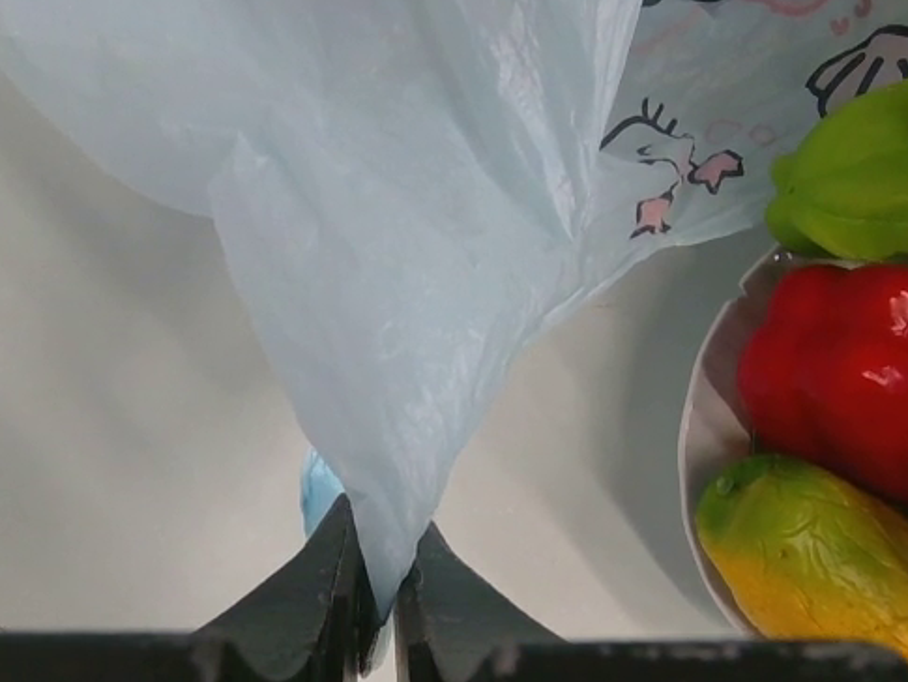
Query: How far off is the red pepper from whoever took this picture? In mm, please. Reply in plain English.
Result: Close to 211 millimeters.
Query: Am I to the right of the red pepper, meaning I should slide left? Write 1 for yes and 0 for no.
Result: 0
